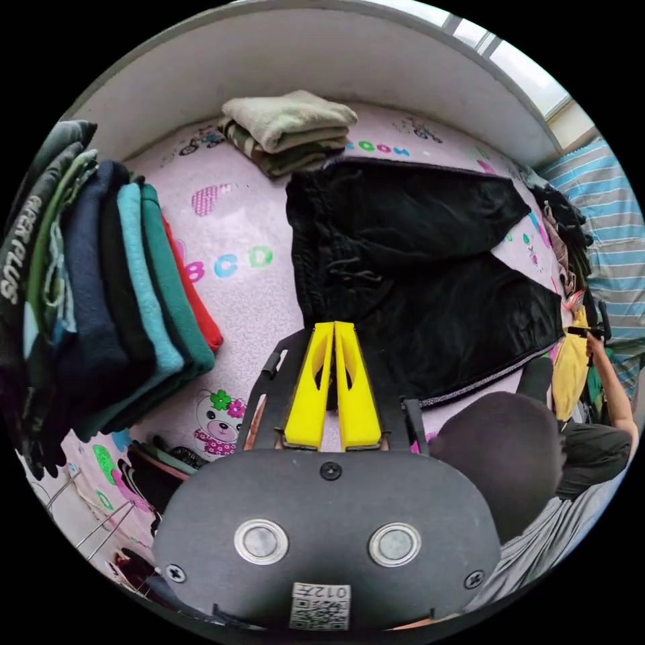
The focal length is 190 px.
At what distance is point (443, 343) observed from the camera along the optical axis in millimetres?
354

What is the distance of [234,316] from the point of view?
0.33m

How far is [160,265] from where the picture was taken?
0.21 meters

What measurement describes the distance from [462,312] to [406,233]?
220 millimetres

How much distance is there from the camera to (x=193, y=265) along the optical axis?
0.32m

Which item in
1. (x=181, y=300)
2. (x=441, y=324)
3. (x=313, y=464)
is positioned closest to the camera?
(x=313, y=464)

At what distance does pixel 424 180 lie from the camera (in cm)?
39.1

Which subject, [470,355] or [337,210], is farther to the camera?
[470,355]

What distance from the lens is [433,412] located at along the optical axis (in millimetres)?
345

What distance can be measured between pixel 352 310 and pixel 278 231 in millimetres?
218

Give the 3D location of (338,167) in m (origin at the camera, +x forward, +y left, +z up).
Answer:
(0.301, -0.024, 0.320)

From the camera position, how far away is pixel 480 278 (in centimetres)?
38.7

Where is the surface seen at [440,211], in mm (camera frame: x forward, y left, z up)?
(380, -293, 294)

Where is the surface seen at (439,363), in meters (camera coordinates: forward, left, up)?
(0.349, -0.235, -0.075)

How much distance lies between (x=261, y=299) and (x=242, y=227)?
167 mm

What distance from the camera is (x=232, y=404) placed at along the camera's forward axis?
1.013 feet

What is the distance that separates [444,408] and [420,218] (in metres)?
0.44

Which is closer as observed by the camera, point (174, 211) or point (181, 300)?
point (181, 300)

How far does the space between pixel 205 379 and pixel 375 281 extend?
0.36m

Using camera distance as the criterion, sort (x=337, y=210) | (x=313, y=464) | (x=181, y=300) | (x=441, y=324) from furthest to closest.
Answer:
(x=441, y=324), (x=337, y=210), (x=181, y=300), (x=313, y=464)

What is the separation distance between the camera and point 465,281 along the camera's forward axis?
0.38m

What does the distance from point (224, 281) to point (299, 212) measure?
18.8cm

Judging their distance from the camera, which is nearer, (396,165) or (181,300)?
(181,300)
